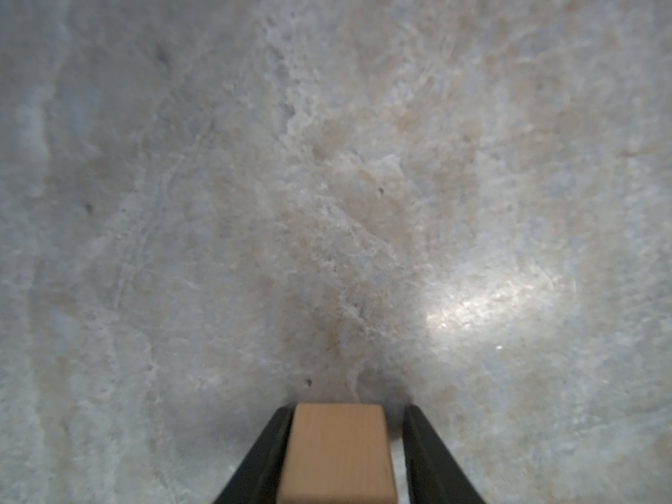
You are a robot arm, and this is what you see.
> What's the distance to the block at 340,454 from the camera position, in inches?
Roughly 2.9 inches.
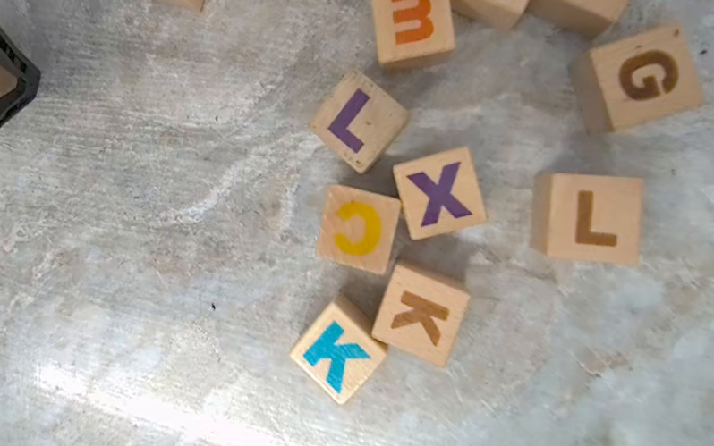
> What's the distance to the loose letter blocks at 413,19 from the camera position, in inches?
Roughly 9.7 inches.
